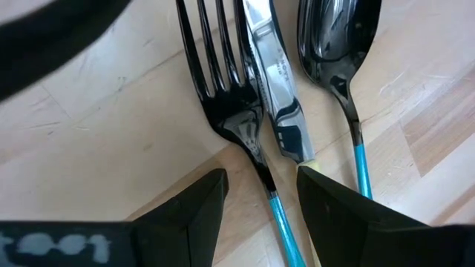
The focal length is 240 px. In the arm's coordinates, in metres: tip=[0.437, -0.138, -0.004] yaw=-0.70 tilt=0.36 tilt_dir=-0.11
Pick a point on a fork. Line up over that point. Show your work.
Fork: at (233, 108)
Spot straight below the gripper: (261, 177)
Gap right in the picture ~ -0.015 m
Gap up in the picture ~ 0.032 m
Picture right, in the arm's axes = (cos(yaw), sin(yaw)) = (cos(-0.70), sin(-0.70)) = (0.765, -0.644)
Picture up, in the arm's axes = (-sin(yaw), cos(yaw)) = (0.644, 0.765)
Move = gap right * picture right + gap up * picture up = -0.015 * (0.765, -0.644) + 0.032 * (0.644, 0.765) = (0.009, 0.034) m
Goal = tip + move = (0.437, -0.138) + (0.009, 0.034) = (0.446, -0.104) m
Length of the move = sqrt(0.009**2 + 0.034**2) = 0.035 m
Lined up to begin with (within 0.02 m)? 0.035 >= 0.02, so no
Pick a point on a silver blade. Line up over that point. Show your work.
Silver blade: at (297, 139)
Spot straight below the gripper: (261, 177)
Gap right in the picture ~ 0.012 m
Gap up in the picture ~ 0.018 m
Picture right, in the arm's axes = (cos(yaw), sin(yaw)) = (cos(-0.70), sin(-0.70)) = (0.765, -0.644)
Picture up, in the arm's axes = (-sin(yaw), cos(yaw)) = (0.644, 0.765)
Move = gap right * picture right + gap up * picture up = 0.012 * (0.765, -0.644) + 0.018 * (0.644, 0.765) = (0.021, 0.006) m
Goal = tip + move = (0.437, -0.138) + (0.021, 0.006) = (0.458, -0.132) m
Length of the move = sqrt(0.021**2 + 0.006**2) = 0.022 m
Lined up to begin with (within 0.02 m)? 0.022 >= 0.02, so no
